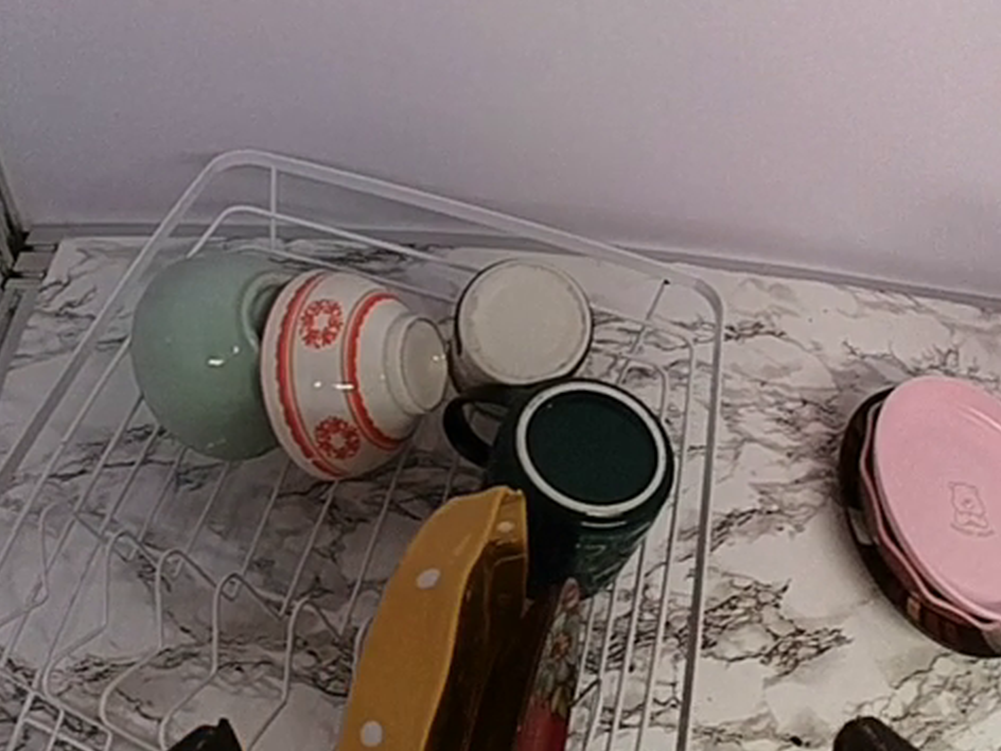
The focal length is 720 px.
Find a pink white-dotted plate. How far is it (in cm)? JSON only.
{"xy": [976, 503], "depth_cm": 45.1}
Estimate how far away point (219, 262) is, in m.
0.350
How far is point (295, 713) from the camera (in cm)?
32.7
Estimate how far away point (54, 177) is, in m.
0.453
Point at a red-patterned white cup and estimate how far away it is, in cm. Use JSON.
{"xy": [350, 363], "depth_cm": 33.3}
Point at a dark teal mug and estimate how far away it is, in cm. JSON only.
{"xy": [586, 450], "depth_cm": 31.7}
